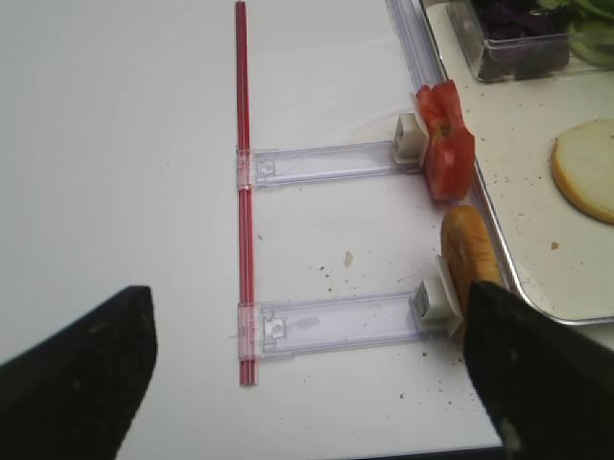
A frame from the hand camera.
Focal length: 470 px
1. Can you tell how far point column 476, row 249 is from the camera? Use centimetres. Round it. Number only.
25
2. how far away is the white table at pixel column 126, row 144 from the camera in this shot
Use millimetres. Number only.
395
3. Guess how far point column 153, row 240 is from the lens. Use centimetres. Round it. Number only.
35
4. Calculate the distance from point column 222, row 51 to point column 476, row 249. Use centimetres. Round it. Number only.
31
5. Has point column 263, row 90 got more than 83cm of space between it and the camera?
nope
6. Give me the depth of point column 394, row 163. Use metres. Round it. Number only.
0.38
